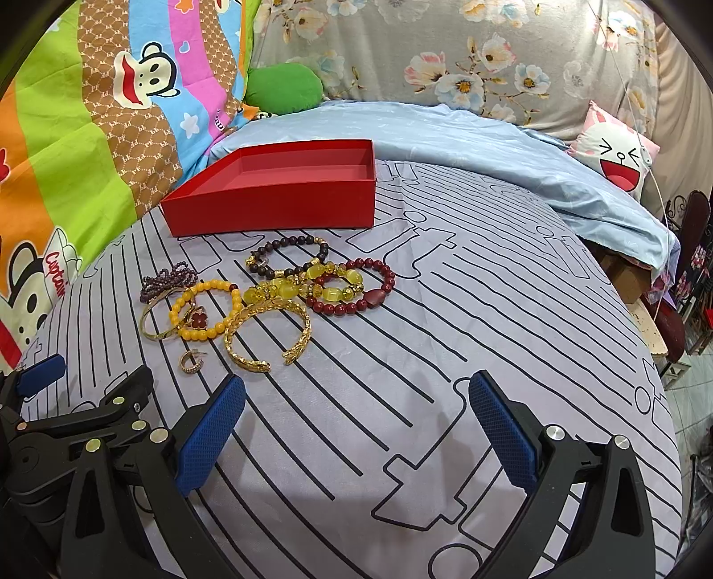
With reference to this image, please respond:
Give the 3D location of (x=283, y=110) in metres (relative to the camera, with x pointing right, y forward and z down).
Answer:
(-0.288, 0.863, -0.739)

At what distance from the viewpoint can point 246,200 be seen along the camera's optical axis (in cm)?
24.0

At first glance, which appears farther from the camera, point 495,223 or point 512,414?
point 495,223

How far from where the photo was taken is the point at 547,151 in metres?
0.695

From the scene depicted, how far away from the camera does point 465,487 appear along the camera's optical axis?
0.103 metres

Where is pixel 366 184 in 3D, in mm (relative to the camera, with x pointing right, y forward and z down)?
(8, 231, -103)

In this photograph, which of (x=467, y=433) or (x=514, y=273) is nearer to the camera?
(x=467, y=433)

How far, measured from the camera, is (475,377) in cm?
11.1

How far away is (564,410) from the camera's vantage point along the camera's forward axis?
12.5 centimetres

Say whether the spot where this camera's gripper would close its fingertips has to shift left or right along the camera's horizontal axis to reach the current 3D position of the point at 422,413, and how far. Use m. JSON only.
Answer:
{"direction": "right", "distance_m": 0.033}

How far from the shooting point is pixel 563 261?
0.776 ft

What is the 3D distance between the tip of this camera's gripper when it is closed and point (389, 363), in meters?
0.036

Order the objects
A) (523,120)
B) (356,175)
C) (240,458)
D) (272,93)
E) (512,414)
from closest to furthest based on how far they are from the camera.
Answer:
(512,414) < (240,458) < (356,175) < (272,93) < (523,120)

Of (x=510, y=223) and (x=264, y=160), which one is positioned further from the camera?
(x=264, y=160)

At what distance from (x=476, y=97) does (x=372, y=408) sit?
130.5cm

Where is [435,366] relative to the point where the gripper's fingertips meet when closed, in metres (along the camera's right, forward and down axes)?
(0.045, 0.026, 0.003)

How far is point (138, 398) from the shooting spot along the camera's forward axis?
0.348 feet

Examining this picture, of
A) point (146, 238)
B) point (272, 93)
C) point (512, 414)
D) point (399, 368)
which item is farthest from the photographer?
point (272, 93)

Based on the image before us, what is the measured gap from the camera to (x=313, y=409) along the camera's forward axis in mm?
138

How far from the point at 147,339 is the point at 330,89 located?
4.158ft

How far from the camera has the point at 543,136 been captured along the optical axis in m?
0.844

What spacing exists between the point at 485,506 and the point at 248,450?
0.121m

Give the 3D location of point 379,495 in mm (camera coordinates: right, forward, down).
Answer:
(10, 104, 90)

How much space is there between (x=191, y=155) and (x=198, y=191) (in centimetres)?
23.9

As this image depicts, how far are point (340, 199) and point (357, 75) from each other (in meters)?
1.105

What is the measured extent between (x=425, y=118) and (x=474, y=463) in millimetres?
1005

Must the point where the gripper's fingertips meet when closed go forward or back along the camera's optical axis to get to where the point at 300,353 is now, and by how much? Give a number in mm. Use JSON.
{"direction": "forward", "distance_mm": 34}
